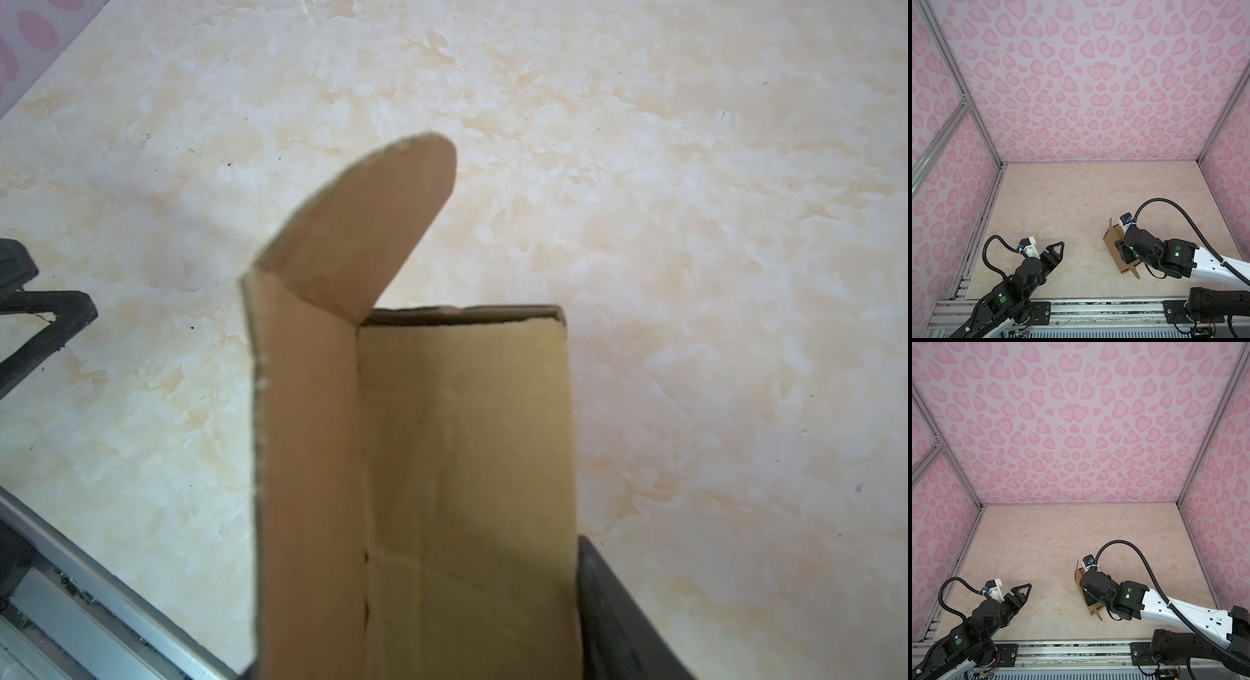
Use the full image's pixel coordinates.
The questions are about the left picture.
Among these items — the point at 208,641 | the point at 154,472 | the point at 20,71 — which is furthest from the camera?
the point at 20,71

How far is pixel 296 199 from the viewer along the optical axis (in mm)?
332

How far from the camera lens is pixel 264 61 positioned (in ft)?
1.262

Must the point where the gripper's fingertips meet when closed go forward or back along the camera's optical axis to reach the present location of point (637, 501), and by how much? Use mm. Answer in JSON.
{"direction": "forward", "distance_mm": 142}

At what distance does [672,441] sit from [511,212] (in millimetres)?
194

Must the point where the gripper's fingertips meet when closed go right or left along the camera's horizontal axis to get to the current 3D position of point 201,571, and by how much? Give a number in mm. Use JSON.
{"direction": "left", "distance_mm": 167}

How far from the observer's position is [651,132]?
31.2cm

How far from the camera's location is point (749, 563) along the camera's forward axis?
220 mm

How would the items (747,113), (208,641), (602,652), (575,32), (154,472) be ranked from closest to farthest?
(602,652) < (208,641) < (154,472) < (747,113) < (575,32)

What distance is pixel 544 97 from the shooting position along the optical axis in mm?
334

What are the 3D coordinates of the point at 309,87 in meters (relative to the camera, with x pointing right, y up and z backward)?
(-0.138, 0.226, -0.368)

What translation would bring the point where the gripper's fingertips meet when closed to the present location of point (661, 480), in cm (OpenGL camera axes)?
(13.1, -3.2, -14.4)

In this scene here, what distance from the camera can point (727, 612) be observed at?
0.705 feet

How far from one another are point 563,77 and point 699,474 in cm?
32.1

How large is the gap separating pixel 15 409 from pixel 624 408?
456mm

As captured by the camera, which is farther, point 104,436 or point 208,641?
point 104,436

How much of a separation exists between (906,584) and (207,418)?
45.0 centimetres

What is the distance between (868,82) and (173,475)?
609 millimetres

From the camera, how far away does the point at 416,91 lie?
35.2cm

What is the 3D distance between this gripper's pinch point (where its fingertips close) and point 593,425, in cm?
18.3

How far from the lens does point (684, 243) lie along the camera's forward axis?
11.08 inches

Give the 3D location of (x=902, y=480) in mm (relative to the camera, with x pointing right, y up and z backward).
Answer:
(272, -79, -223)

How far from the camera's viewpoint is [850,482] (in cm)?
22.6

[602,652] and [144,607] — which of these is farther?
[144,607]

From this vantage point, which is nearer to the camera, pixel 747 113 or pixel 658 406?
pixel 658 406

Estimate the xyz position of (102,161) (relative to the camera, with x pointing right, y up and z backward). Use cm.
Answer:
(-33.1, 15.8, -36.9)

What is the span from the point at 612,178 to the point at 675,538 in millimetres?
248
